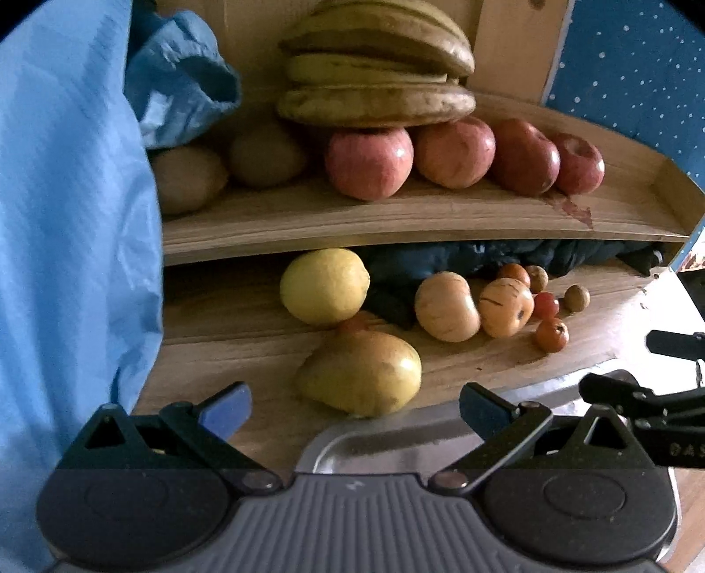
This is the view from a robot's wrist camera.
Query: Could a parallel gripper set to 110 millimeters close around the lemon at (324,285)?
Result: Yep
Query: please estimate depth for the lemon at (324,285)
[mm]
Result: 209
